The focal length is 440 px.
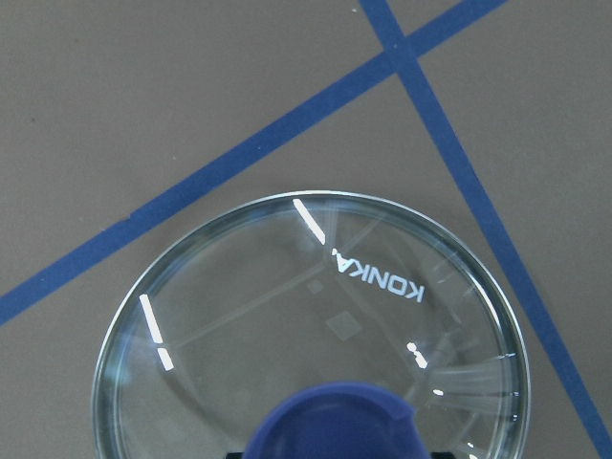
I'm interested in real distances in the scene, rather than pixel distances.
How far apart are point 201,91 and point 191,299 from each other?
0.300 feet

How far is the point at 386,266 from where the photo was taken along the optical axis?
8.03 inches

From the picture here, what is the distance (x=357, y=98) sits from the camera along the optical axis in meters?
0.19

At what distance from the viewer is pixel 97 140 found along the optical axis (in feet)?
0.60

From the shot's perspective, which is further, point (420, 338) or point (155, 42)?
point (420, 338)

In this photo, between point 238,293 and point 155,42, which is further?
point 238,293

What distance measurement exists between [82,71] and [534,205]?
0.676ft

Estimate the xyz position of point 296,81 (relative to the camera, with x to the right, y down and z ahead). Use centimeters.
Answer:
(-0.4, -6.3, 18.8)

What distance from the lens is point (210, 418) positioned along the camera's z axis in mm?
209

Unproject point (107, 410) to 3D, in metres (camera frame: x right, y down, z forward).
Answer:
(-0.089, 0.080, 0.198)

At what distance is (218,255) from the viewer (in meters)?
0.20

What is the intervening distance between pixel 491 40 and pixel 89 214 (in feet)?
0.62

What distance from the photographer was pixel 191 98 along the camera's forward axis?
0.18 metres

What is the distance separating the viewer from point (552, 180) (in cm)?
20.6

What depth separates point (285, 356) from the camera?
21.0 centimetres

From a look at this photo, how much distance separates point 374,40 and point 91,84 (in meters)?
0.12

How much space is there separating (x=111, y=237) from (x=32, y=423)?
97 millimetres

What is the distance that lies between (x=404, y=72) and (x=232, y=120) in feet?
0.25

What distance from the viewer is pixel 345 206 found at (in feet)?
0.65

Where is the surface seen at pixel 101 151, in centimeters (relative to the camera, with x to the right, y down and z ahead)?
(-8.5, -3.3, 18.5)
